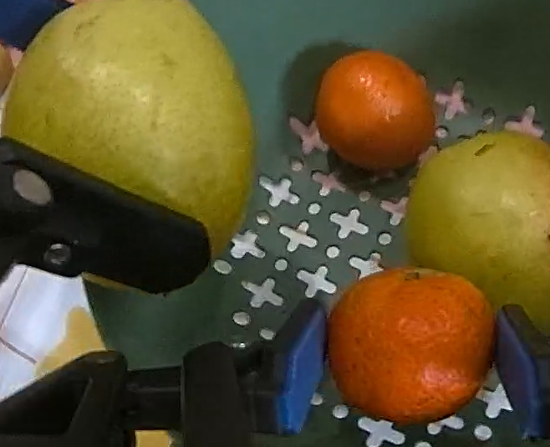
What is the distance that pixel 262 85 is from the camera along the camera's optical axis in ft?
0.809

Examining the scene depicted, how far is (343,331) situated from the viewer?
5.49 inches

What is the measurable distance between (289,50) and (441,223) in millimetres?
99

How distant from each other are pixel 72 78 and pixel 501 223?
127 millimetres

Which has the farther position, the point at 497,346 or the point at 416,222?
the point at 416,222

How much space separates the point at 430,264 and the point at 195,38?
4.21 inches

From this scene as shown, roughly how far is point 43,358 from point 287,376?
18.3 centimetres

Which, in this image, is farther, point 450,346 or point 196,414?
point 450,346

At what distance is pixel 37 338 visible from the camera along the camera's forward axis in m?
0.260

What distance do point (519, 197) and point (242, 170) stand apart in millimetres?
87

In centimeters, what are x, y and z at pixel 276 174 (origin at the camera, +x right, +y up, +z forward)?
(0.0, 2.0, 25.9)

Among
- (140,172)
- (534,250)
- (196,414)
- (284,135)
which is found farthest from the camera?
(284,135)

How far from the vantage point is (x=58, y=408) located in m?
0.087

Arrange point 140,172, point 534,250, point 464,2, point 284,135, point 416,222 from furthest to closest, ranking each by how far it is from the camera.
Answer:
point 284,135 > point 464,2 > point 416,222 > point 534,250 > point 140,172

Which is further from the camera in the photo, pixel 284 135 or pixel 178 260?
pixel 284 135

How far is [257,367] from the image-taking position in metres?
0.111

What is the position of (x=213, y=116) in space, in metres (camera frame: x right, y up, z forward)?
(-0.014, 0.023, 0.134)

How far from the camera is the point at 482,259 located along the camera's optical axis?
181mm

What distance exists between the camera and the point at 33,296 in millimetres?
268

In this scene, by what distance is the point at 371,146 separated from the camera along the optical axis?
0.227 meters

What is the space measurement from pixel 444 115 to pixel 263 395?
0.618 feet

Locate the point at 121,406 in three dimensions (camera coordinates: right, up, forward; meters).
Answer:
(-0.025, -0.028, 0.092)

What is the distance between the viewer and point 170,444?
22.5 cm
